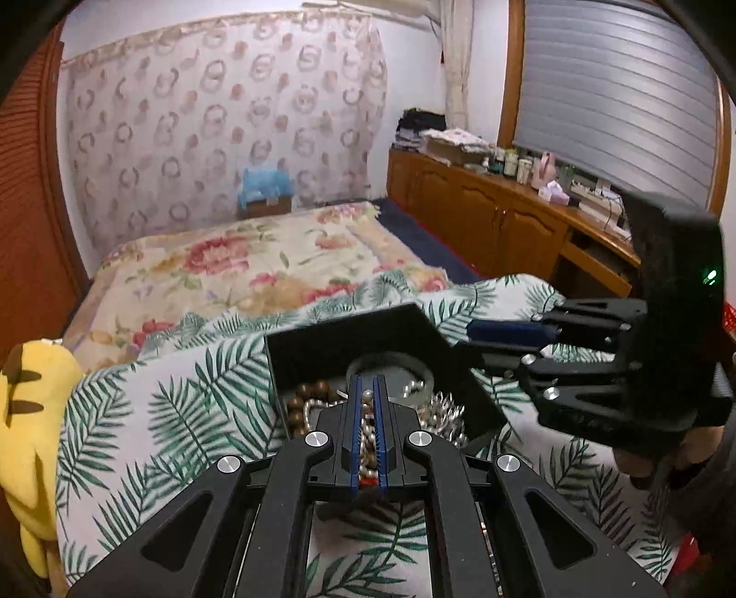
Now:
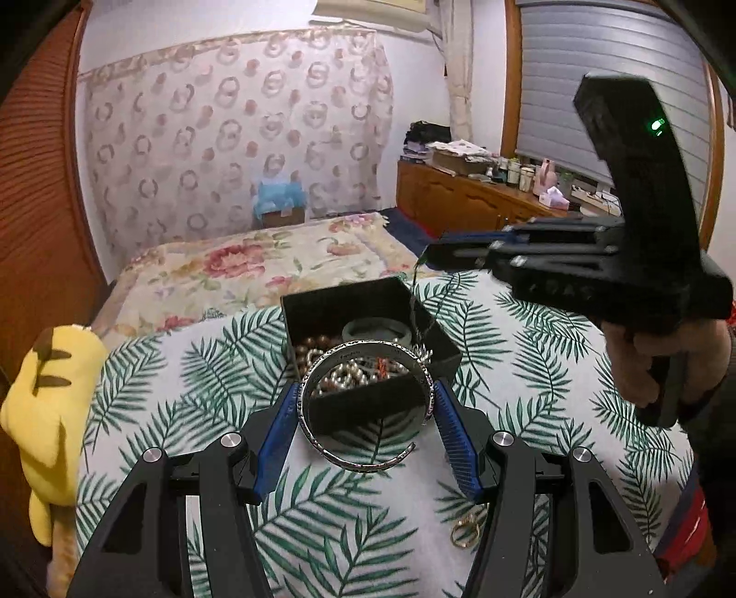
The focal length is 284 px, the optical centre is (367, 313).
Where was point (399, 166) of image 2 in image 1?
[391, 154]
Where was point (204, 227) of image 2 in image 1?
[187, 218]
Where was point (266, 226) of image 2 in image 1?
[251, 215]
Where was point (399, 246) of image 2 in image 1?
[393, 239]
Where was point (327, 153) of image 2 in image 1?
[316, 139]
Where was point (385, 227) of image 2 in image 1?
[377, 218]
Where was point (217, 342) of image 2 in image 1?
[189, 383]
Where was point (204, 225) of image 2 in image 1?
[187, 215]
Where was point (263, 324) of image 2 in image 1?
[244, 360]
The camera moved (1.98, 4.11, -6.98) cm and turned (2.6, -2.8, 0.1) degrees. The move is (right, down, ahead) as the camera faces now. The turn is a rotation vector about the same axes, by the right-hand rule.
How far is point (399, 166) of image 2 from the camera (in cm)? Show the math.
Match in image 1: (391, 154)
Lens distortion: too large to triangulate
Depth ~ 209.1 cm
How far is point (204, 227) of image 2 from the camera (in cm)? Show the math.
Match in image 1: (187, 218)
Lens distortion: too large to triangulate
Depth ~ 173.5 cm
